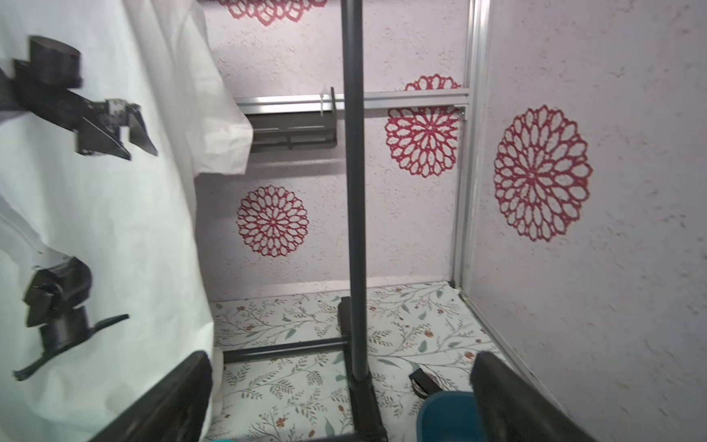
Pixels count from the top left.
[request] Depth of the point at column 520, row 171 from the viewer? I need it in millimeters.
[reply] 481 millimeters
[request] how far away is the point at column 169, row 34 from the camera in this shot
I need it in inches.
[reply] 13.6 inches
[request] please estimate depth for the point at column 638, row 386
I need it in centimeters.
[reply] 33.4 centimeters
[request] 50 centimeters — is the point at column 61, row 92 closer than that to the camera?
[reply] Yes
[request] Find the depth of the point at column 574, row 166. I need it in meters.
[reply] 0.383 meters
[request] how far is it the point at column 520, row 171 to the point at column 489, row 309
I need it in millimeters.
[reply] 299 millimeters
